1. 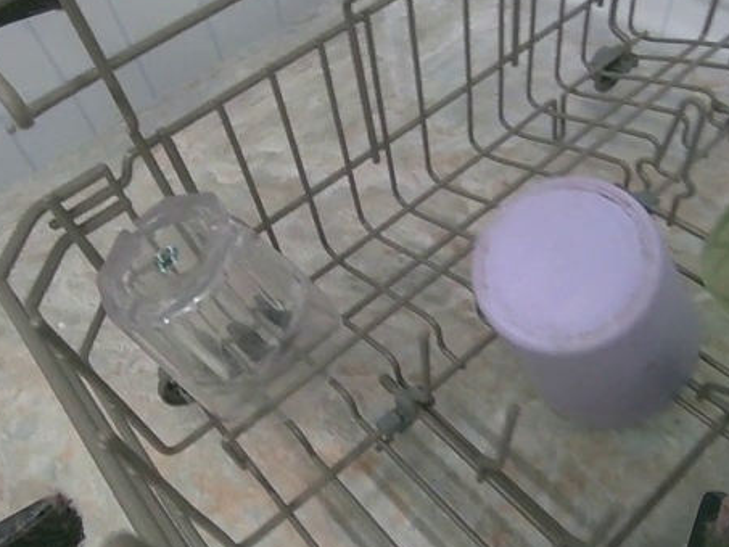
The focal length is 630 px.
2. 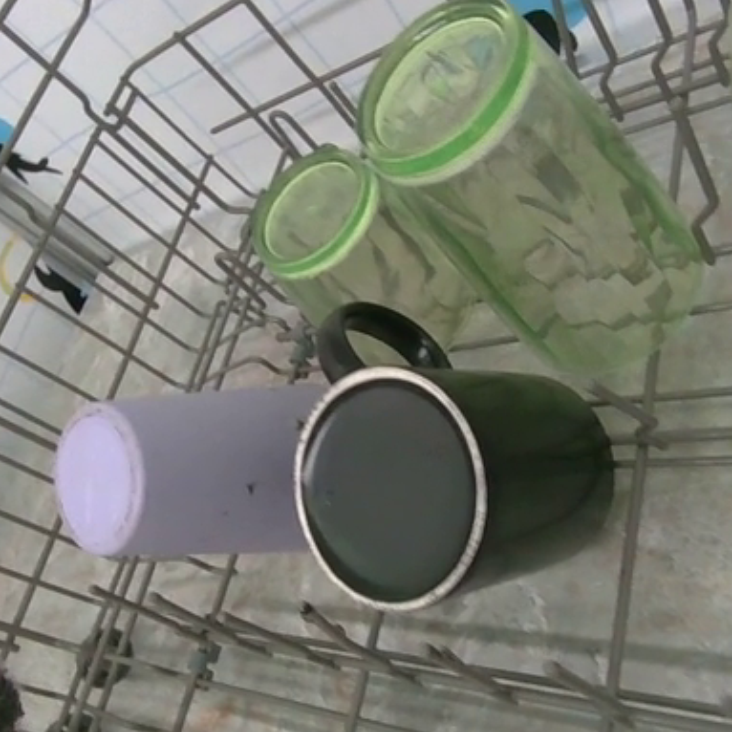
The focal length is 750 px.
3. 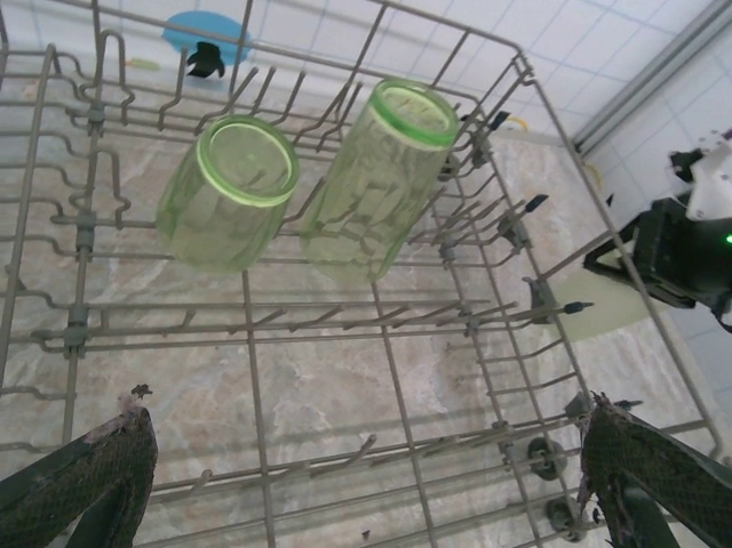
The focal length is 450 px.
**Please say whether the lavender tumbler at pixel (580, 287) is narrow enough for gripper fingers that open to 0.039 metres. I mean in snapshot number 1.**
No.

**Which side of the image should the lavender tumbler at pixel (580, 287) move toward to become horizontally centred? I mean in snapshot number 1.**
Left.

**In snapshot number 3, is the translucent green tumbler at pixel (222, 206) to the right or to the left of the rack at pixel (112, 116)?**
Right.

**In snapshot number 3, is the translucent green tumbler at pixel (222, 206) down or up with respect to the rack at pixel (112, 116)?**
Down.

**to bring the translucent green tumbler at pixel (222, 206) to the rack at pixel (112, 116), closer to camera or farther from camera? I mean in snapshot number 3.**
Farther.

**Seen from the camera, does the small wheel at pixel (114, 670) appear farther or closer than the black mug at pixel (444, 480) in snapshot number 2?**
Farther.

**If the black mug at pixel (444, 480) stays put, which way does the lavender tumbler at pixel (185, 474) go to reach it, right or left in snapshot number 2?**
Right.

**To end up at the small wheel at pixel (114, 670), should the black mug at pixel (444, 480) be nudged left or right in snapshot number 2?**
Left.

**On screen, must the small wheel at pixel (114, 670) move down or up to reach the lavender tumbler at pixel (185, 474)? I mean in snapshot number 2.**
Up.

